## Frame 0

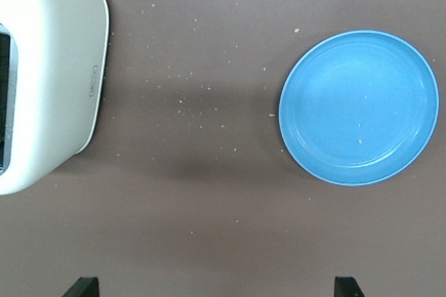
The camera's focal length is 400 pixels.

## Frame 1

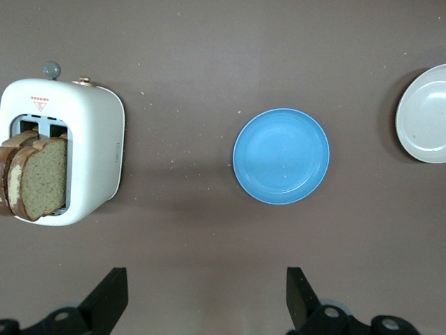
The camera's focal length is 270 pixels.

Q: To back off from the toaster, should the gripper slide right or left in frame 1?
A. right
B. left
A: A
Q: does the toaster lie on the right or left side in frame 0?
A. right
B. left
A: B
